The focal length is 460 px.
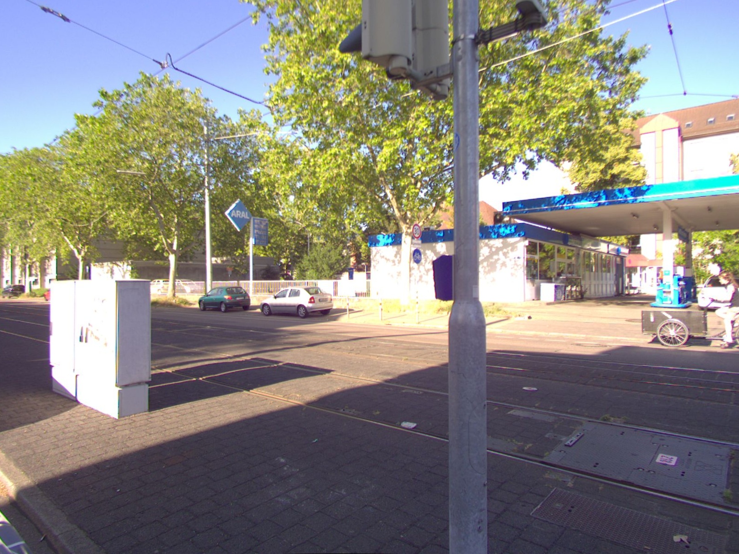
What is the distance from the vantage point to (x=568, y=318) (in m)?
17.9

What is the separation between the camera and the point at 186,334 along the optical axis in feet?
41.3

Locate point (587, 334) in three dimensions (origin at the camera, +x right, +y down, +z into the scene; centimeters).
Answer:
(641, 166, 1399)

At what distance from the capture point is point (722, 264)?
45.8 m

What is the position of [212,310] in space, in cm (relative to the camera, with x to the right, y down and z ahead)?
(-906, 186, 2606)

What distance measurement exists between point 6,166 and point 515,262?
181 ft

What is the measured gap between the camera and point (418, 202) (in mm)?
19912

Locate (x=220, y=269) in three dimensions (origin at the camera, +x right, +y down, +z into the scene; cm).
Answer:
(-1711, -79, 5178)

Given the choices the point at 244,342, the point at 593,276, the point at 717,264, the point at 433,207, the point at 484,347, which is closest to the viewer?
the point at 484,347

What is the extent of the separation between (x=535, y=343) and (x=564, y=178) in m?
51.1

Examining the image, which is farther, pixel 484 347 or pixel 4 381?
pixel 484 347

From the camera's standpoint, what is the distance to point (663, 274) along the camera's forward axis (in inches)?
1921

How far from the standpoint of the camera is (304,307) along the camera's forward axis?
2104cm

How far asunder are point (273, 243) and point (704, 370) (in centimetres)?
5695

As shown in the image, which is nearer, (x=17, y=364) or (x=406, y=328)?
(x=17, y=364)

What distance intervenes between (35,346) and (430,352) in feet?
29.5

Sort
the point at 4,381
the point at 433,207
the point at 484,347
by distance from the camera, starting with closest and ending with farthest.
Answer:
the point at 4,381
the point at 484,347
the point at 433,207

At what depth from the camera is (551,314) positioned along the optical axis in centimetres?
1902

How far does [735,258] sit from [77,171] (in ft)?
166

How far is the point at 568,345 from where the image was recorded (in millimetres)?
10880

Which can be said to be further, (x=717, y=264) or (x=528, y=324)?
(x=717, y=264)

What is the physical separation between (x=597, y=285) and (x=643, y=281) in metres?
19.5

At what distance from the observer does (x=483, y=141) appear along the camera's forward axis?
193 centimetres
